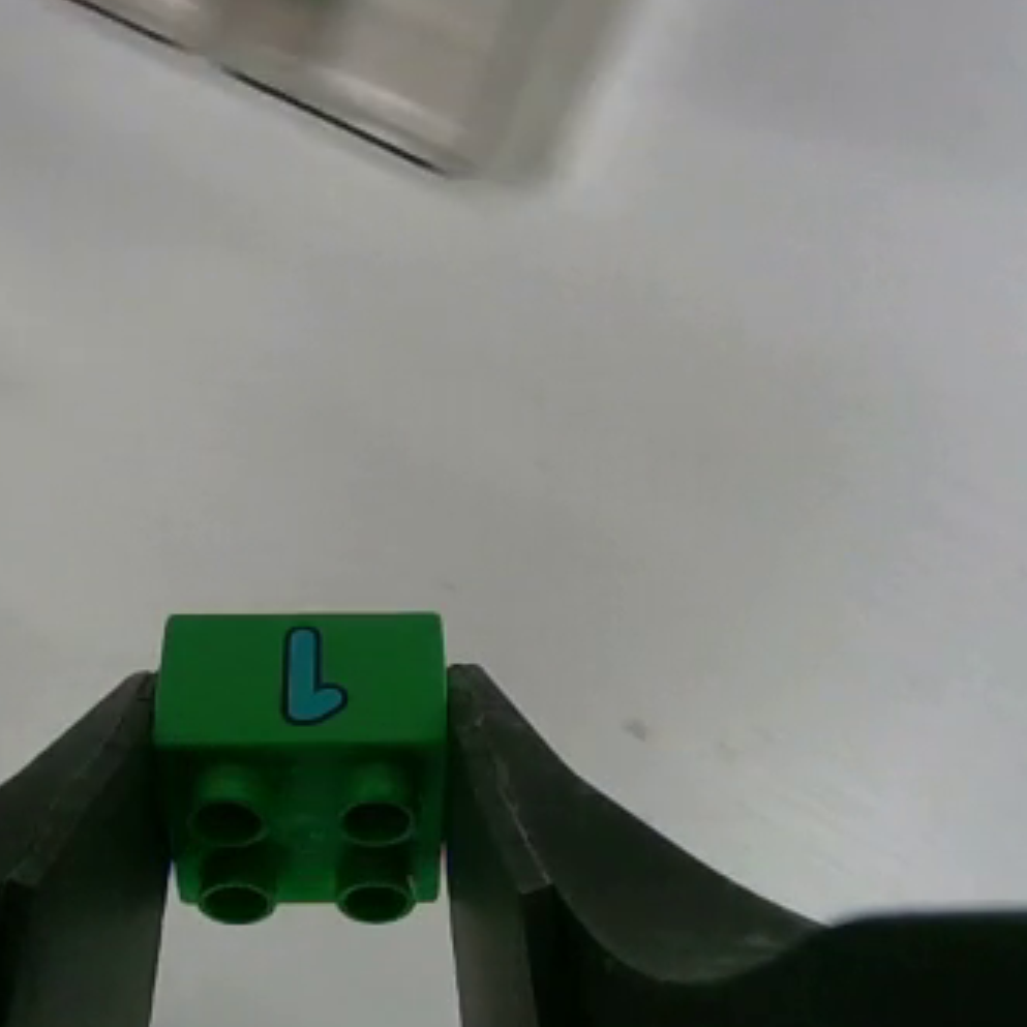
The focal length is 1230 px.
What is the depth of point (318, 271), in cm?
37.3
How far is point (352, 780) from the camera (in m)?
0.128
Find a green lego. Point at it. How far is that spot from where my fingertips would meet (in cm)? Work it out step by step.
Where the fingertips would meet: at (310, 695), depth: about 14.9 cm
Green lego: at (296, 721), depth: about 12.7 cm
Ahead = object depth - fingertip depth = 12.7 - 14.9 = -2.2 cm
Right of the fingertips: about -0.1 cm
Down from the fingertips: about 0.0 cm
Straight-line distance = sqrt(ahead^2 + right^2 + down^2) = sqrt((-2.2)^2 + (-0.1)^2 + 0.0^2) = 2.2 cm
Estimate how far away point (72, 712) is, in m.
0.447
